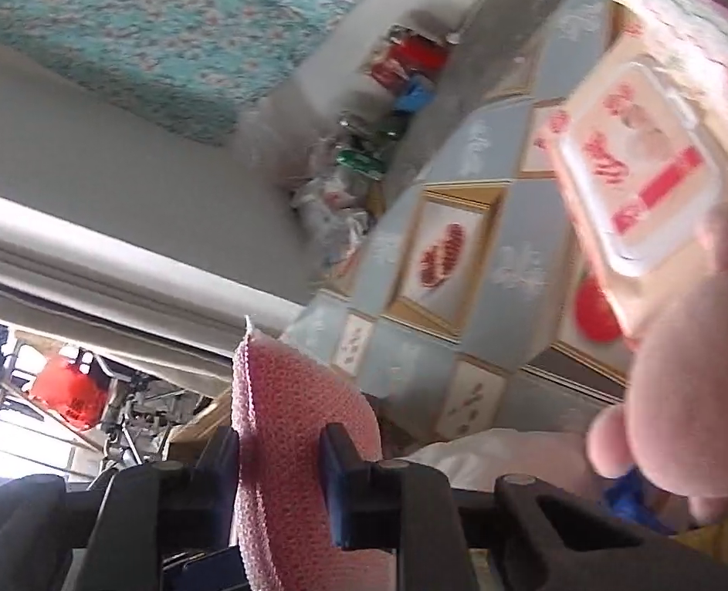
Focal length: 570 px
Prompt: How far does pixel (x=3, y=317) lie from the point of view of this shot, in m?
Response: Roughly 1.625 meters.

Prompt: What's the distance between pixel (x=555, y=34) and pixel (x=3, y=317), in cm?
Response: About 180.9 centimeters apart.

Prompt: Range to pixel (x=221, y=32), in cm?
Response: 166.9 centimeters, roughly.

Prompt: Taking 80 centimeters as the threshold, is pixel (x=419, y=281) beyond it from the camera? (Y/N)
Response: N

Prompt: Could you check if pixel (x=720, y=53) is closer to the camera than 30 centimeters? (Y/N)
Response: Y

